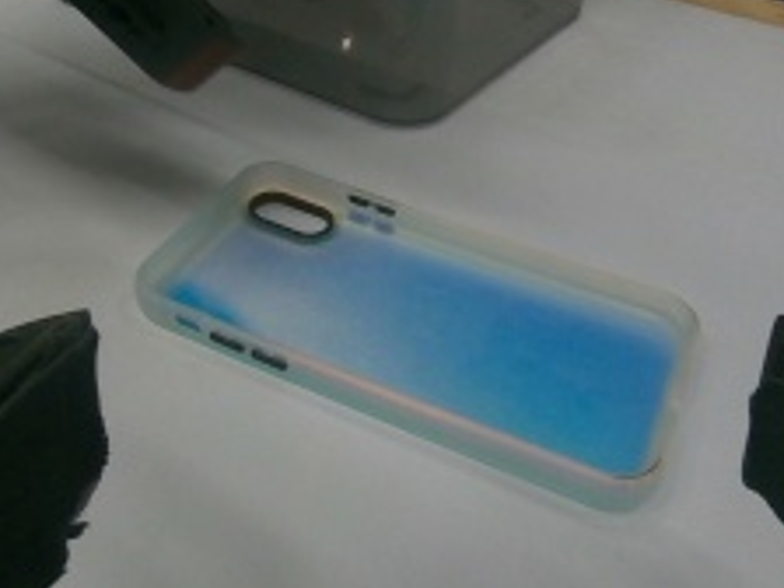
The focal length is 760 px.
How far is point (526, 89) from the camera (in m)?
0.322
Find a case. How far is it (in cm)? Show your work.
Pixel: (509, 351)
Endpoints: (165, 242), (669, 412)
Size in pixels = √((669 − 165)² + (412 − 242)²) = 532 px
Real size ≈ 15.4 cm
Distance = focal length × real size ÷ size in pixels = 760 × 15.4 ÷ 532 = 22.0 cm
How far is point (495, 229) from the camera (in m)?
0.250
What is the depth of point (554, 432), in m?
0.189
